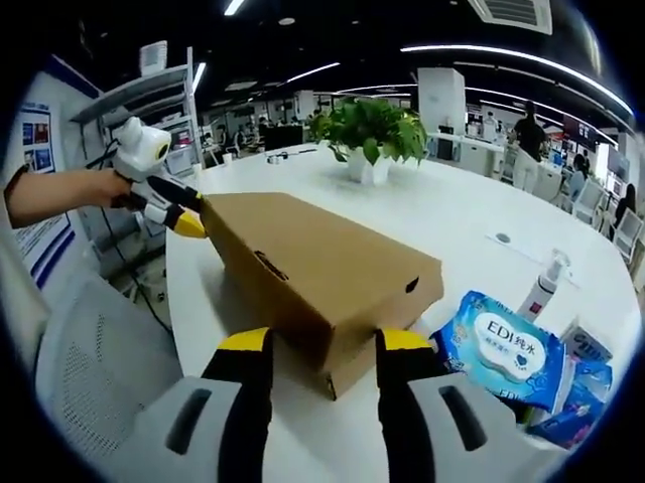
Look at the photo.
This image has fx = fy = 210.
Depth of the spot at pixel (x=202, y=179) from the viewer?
105.2 centimeters or so.
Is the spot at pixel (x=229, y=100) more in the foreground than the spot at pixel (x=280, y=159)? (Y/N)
N
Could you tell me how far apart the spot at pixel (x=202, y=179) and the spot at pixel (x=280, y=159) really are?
Estimated: 47.9 centimeters.
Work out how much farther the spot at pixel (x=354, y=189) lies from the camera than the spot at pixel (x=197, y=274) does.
28.9 centimeters farther.
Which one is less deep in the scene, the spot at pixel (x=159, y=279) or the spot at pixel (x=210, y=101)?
It's the spot at pixel (x=159, y=279).
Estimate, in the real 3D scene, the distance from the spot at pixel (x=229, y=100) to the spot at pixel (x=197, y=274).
That's roughly 678.2 centimeters.
